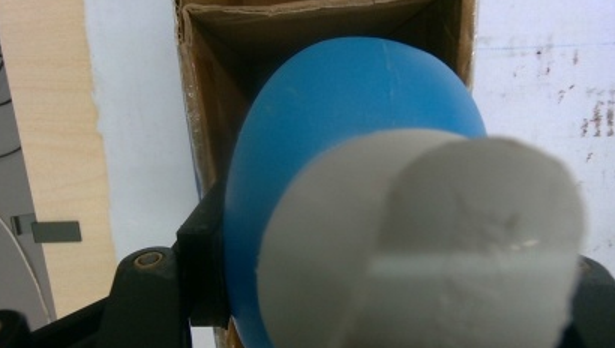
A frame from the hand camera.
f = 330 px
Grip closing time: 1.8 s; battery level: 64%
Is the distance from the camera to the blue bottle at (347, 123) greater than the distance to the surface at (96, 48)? no
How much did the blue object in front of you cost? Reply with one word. Unknown
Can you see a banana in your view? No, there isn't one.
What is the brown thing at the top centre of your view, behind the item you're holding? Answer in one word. Box
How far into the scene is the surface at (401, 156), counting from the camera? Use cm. about 6.1 cm
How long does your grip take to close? My grip takes 1.8 s to close.
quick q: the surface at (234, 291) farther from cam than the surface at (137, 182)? no
